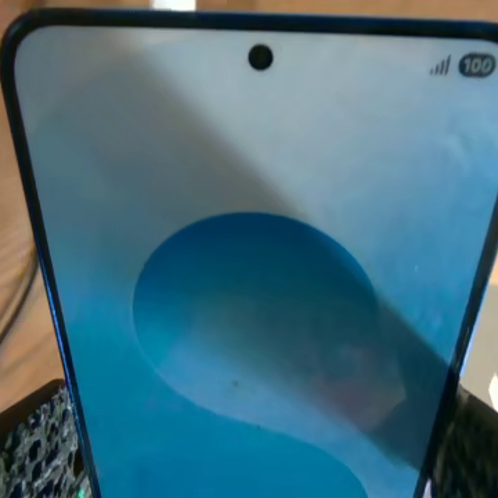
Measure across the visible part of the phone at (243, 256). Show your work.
True span: about 7.9 cm
Edges: (39, 252), (491, 262)
Span in pixels = sqrt((491 - 39)^2 + (262 - 252)^2) = 452 px
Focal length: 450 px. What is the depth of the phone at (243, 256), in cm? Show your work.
Distance from the camera = focal length * true span / span in pixels = 450 * 7.9 / 452 = 7.9 cm
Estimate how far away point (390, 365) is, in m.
0.085
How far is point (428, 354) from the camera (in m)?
0.083
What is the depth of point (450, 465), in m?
0.087
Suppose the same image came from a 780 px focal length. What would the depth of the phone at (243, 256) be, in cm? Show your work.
Distance from the camera = focal length * true span / span in pixels = 780 * 7.9 / 452 = 13.6 cm
